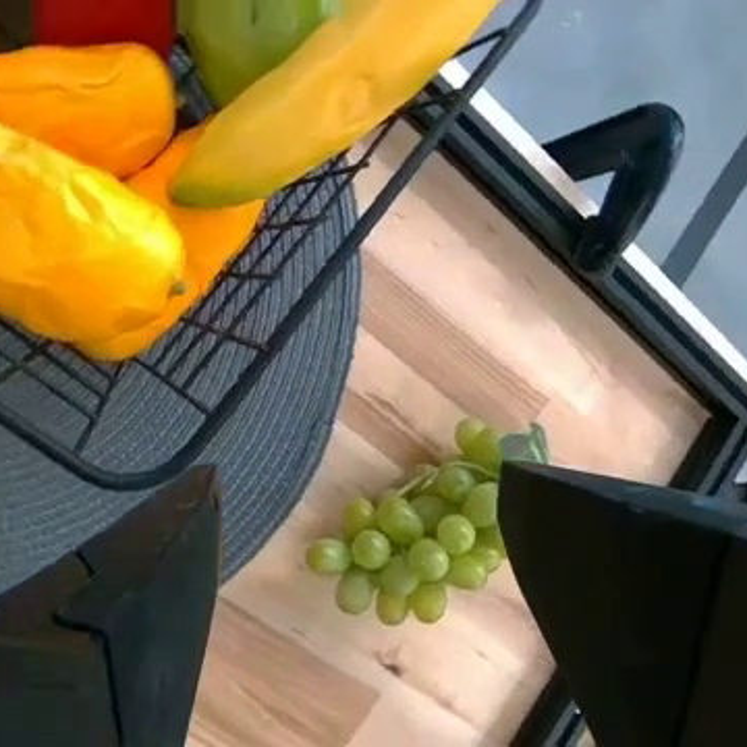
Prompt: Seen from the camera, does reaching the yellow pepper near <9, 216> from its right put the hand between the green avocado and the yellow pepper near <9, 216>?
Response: yes

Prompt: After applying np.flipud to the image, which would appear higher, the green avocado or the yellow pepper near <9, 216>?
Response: the yellow pepper

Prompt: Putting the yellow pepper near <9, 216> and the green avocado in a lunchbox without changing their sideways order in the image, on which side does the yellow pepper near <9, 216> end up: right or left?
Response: left

